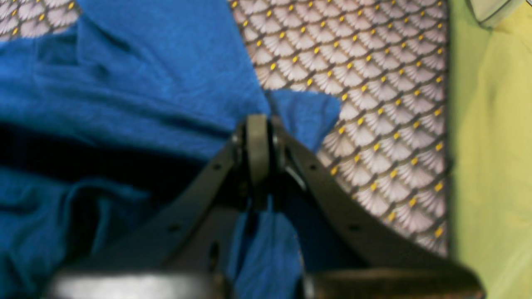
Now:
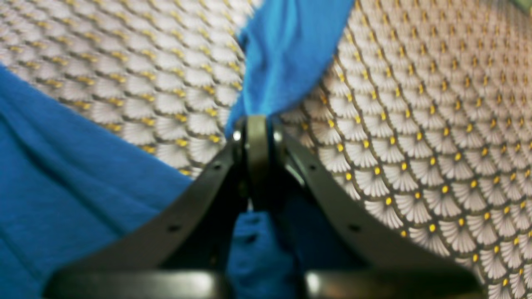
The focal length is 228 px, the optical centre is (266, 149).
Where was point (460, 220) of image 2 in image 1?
[260, 42]
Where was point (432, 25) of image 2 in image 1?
out of view
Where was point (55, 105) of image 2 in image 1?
out of view
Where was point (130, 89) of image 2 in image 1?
out of view
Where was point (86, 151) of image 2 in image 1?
out of view
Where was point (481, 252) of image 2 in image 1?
[279, 62]
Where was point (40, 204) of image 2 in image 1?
out of view
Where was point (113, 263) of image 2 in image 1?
on the gripper
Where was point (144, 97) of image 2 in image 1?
out of view
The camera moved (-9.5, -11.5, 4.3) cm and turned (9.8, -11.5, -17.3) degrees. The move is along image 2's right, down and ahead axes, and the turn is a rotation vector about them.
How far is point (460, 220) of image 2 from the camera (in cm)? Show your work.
In image 1: (260, 42)
Lens distortion: small
Corrected for the turn = (260, 42) rotated by (-9.8, 11.5, 17.3) degrees = (330, 93)
Parallax in x = 330 - 460 = -130 px
Pixels from centre = 330 - 266 = 64 px
Depth = (focal length × move right - pixels from centre × move ahead) / parallax = (228 × (-9.5) - 64 × 4.3) / (-130) = (-2166 - 275.2) / (-130) = -2441.2 / (-130) = 18.8 cm
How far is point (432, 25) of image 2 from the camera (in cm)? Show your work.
In image 1: out of view, so can't triangulate
Depth ≈ 28.6 cm
